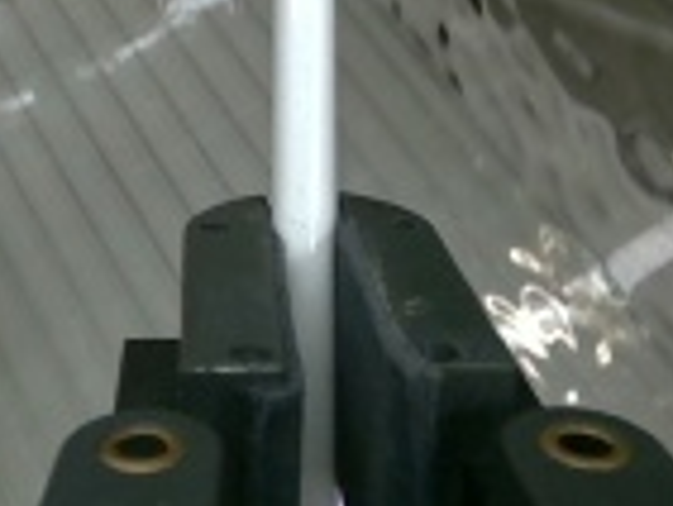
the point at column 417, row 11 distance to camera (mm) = 242
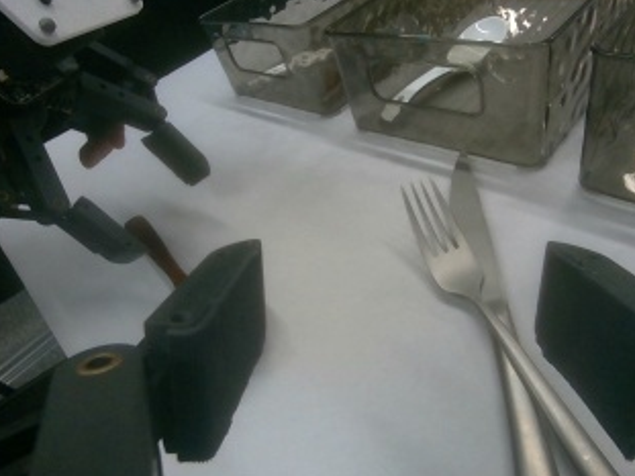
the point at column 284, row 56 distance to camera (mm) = 357
